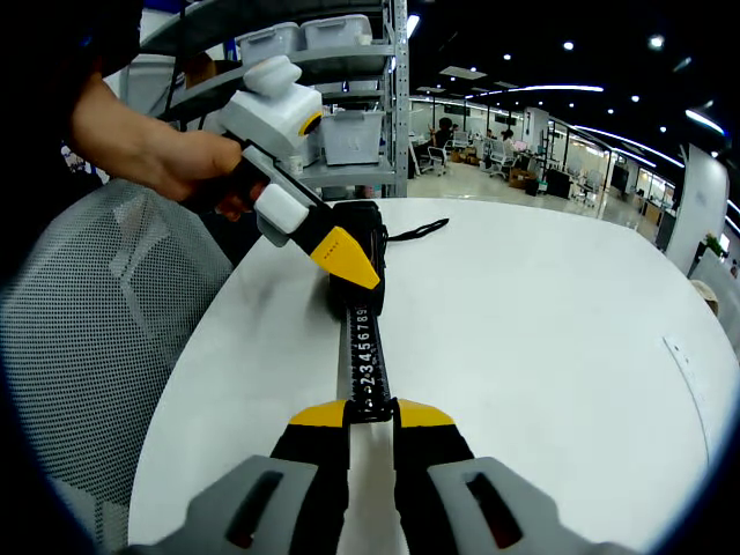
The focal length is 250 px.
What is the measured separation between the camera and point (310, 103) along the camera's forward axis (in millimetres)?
147

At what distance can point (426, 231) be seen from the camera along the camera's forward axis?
1.110ft

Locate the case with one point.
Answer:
(362, 243)

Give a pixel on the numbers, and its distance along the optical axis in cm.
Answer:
(364,346), 15.1 cm

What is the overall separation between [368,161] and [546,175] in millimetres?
4329

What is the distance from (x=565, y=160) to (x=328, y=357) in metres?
6.220

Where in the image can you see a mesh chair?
(104, 346)

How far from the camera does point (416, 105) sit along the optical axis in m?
4.665

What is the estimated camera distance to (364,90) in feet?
5.112

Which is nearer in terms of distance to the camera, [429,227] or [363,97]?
[429,227]

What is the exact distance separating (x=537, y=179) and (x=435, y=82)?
3579 millimetres

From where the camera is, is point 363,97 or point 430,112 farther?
point 430,112

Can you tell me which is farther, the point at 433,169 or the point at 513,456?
the point at 433,169

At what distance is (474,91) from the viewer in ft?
14.300

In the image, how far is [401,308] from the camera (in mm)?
221

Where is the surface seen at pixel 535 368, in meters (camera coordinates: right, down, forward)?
(0.130, 0.066, 0.157)

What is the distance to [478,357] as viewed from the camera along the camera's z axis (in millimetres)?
172

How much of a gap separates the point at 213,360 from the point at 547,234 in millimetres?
524

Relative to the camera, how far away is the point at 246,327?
20.1 cm

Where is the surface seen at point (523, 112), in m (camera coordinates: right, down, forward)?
(3.812, -4.452, 4.195)
